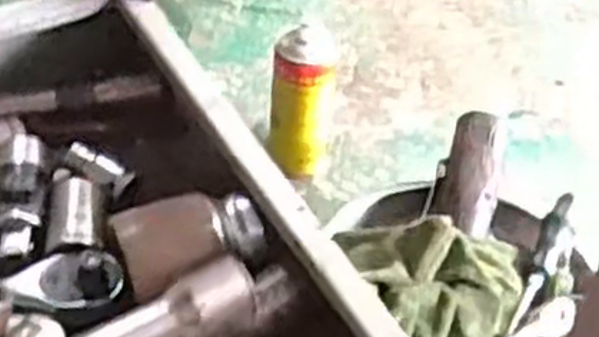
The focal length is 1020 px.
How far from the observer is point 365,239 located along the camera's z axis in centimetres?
90.1

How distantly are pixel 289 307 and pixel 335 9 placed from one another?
0.920 metres

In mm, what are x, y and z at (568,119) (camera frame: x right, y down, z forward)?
(308, -57, 1177)

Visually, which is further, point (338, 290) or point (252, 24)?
point (252, 24)

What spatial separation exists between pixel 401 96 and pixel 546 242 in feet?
1.100

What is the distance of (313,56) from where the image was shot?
39.12 inches

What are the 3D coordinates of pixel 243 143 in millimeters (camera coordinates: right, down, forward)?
(-25, -11, 453)

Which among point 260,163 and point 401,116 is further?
point 401,116

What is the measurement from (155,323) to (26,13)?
223mm

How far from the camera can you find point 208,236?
1.410 ft

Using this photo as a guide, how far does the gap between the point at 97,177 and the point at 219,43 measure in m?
0.768

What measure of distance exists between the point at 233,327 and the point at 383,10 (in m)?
0.954

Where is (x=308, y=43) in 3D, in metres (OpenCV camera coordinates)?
(0.008, -0.121, 0.997)

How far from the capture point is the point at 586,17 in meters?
1.349

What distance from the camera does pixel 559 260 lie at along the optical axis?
0.919 meters

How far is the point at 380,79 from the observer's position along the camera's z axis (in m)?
1.221

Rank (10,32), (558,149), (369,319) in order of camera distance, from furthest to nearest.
(558,149), (10,32), (369,319)

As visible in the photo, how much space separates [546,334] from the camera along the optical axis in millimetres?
875

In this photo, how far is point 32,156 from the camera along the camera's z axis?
492 mm

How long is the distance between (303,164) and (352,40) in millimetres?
261

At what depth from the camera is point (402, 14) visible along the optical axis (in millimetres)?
1323

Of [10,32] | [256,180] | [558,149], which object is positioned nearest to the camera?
[256,180]

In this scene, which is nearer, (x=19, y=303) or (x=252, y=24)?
(x=19, y=303)
